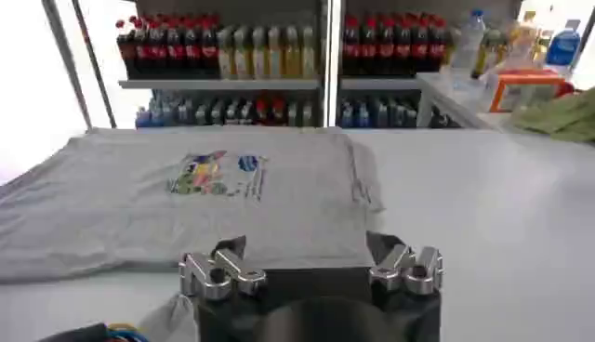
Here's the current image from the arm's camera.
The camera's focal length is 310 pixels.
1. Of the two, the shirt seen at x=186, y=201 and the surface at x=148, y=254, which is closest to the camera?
The surface at x=148, y=254.
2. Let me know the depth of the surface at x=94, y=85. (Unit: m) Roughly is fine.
2.02 meters.
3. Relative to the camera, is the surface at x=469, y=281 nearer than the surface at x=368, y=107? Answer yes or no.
Yes.
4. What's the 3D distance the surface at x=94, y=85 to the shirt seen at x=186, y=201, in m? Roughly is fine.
2.10 meters.
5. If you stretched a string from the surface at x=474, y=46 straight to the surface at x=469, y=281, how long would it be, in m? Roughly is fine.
0.85 meters.
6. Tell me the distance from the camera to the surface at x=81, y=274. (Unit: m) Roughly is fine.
0.32 meters.
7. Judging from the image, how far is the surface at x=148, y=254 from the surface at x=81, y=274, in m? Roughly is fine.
0.07 meters.
